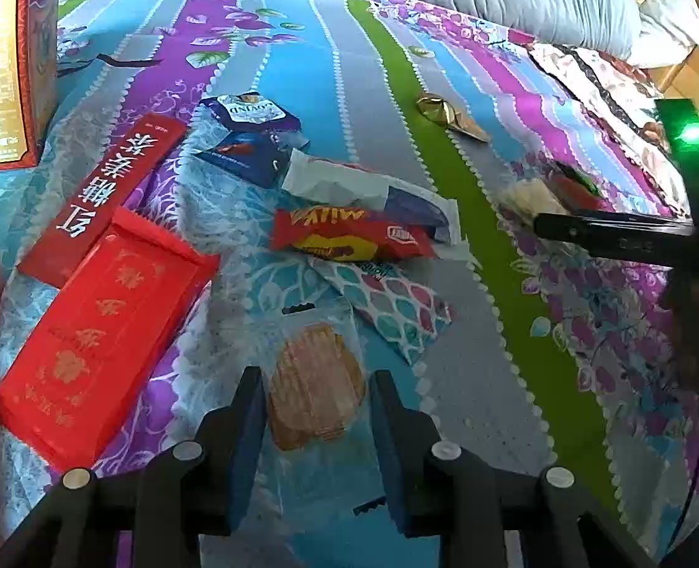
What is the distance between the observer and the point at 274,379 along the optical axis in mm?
119

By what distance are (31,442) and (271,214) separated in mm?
163

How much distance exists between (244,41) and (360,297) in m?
0.330

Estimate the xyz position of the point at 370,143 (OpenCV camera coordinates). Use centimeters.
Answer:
(1.8, -10.8, 28.1)

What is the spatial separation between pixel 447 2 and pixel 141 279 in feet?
2.800

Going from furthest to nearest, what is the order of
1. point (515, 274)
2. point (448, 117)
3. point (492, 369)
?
point (448, 117)
point (515, 274)
point (492, 369)

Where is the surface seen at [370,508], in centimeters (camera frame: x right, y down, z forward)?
(0.9, 8.6, 12.8)

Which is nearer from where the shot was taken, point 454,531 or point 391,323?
point 454,531

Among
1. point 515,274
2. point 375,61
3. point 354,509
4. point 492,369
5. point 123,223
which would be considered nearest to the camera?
point 354,509

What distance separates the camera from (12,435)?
97 mm

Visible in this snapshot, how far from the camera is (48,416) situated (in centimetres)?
10.3

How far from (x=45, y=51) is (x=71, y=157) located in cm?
8.4

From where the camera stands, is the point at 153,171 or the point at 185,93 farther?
the point at 185,93

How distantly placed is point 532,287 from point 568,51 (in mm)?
736

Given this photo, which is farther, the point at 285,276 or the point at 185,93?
the point at 185,93

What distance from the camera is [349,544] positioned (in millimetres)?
119

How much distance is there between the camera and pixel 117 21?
0.319 m

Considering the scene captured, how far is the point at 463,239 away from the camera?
24.1cm

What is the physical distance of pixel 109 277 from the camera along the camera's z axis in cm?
14.0

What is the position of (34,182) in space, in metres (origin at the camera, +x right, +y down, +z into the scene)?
(-0.185, -0.061, 0.163)

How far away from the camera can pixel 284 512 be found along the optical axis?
0.391 feet

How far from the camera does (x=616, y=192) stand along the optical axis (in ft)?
1.277

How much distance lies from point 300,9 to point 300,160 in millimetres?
406
